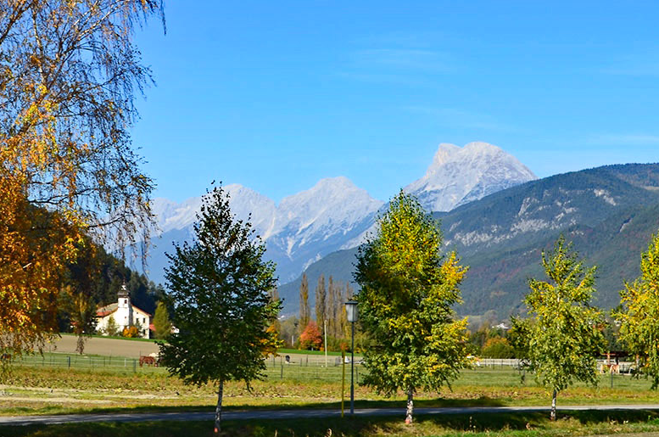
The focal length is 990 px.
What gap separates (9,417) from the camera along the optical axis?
41802 mm

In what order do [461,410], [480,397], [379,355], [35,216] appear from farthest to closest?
1. [480,397]
2. [461,410]
3. [379,355]
4. [35,216]

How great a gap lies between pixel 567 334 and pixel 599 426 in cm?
450

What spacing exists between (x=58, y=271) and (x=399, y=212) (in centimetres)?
2075

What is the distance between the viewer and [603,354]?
5377 cm

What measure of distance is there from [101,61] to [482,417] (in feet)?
95.8

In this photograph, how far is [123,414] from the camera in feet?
146

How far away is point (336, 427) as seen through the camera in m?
43.0

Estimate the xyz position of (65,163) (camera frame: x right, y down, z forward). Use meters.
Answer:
(-7.66, -1.59, 28.32)

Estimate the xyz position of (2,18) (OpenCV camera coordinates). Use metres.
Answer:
(-9.94, -6.05, 29.14)

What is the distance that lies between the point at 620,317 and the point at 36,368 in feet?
144

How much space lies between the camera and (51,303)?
29505 millimetres

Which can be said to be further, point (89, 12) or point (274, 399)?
point (274, 399)

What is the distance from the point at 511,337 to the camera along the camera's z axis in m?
51.9

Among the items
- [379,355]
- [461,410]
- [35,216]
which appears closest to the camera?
[35,216]

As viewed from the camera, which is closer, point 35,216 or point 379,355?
point 35,216

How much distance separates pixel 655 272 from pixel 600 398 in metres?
17.6

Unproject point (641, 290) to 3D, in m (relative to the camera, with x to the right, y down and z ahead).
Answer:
(17.55, 3.97, 57.66)

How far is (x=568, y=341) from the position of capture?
50119 millimetres

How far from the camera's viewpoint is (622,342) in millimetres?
57420

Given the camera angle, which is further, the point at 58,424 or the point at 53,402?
the point at 53,402

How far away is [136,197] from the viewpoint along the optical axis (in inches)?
1198

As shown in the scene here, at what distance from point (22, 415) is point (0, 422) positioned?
4.60 m
